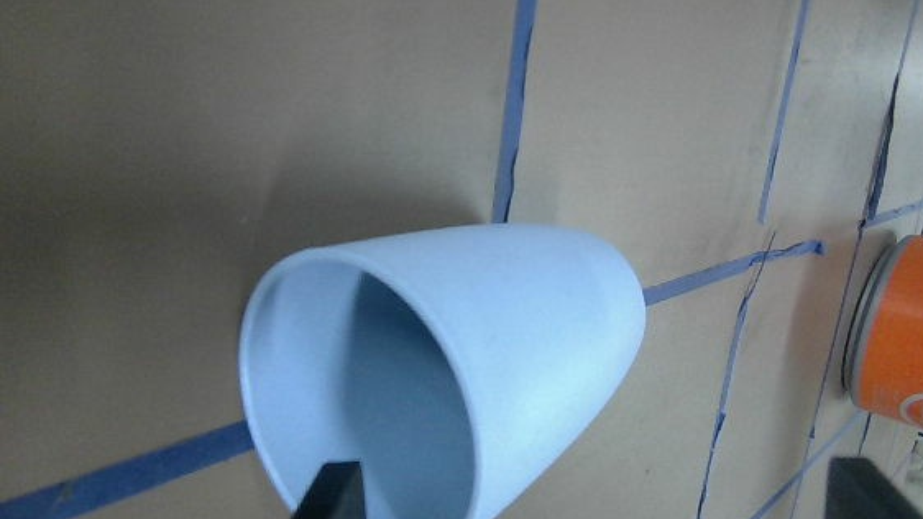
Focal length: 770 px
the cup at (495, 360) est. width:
0.074 metres
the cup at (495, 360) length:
0.103 metres
